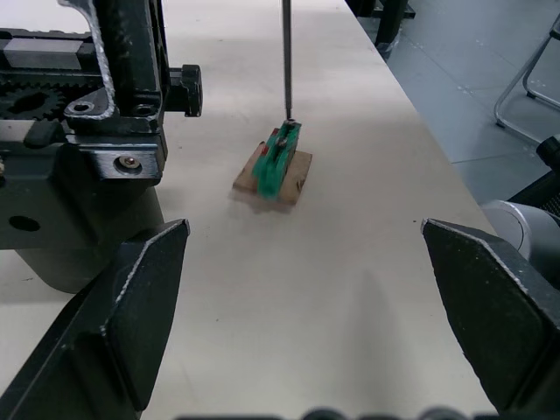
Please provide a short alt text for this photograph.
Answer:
Robotic gripper above a pale table holding a small green object
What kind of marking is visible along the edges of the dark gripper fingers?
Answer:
Pale scuffs and wear
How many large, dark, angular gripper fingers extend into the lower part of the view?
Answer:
Two
How far away from the viewer does the spot at (23, 324) sit in centimeters?
Answer:
roughly 11.0 centimeters
What's the depth to the spot at (174, 225) in centimeters?
Answer:
roughly 9.4 centimeters
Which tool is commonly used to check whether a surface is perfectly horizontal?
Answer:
A spirit level
What's the distance from my viewpoint to the spot at (25, 34) in centimeters?
Answer:
roughly 9.7 centimeters
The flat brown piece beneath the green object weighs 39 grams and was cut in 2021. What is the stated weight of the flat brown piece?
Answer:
39 grams
Does the camera see the spot at (84, 189) at a greater distance than the small green block near (280, 161)? Answer yes or no.
Answer:
no
